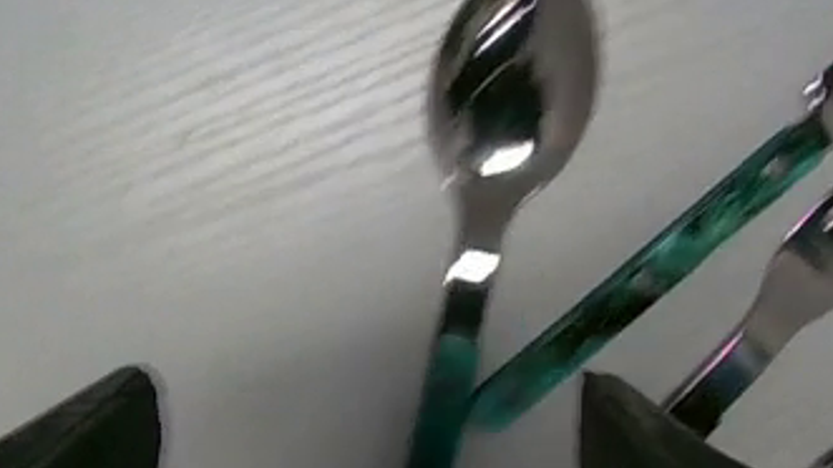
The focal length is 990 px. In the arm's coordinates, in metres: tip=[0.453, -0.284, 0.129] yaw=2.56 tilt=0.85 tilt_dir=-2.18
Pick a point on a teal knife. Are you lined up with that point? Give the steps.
Teal knife: pixel (826, 104)
Going straight down, the gripper lands at: (373, 326)
Error right in the image: about 0.120 m
Error up in the image: about 0.060 m
Image right, in the arm's axes = (cos(yaw), sin(yaw)) = (cos(2.56), sin(2.56)) = (-0.836, 0.549)
Image up, in the arm's axes = (-sin(yaw), cos(yaw)) = (-0.549, -0.836)
Move = error right * image right + error up * image up = 0.120 * (-0.836, 0.549) + 0.060 * (-0.549, -0.836) = (-0.133, 0.016) m
Goal = tip + move = (0.453, -0.284) + (-0.133, 0.016) = (0.320, -0.268) m
Distance to move = sqrt((-0.133)^2 + 0.016^2) = 0.134 m
Lined up (within 0.02 m)? 0.134 >= 0.02, so no
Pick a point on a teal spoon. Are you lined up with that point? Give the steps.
Teal spoon: pixel (466, 273)
Going straight down, the gripper lands at: (373, 326)
Error right in the image: about 0.024 m
Error up in the image: about 0.015 m
Image right, in the arm's axes = (cos(yaw), sin(yaw)) = (cos(2.56), sin(2.56)) = (-0.836, 0.549)
Image up, in the arm's axes = (-sin(yaw), cos(yaw)) = (-0.549, -0.836)
Move = error right * image right + error up * image up = 0.024 * (-0.836, 0.549) + 0.015 * (-0.549, -0.836) = (-0.028, 0.001) m
Goal = tip + move = (0.453, -0.284) + (-0.028, 0.001) = (0.425, -0.283) m
Distance to move = sqrt((-0.028)^2 + 0.001^2) = 0.028 m
Lined up (within 0.02 m)? 0.028 >= 0.02, so no
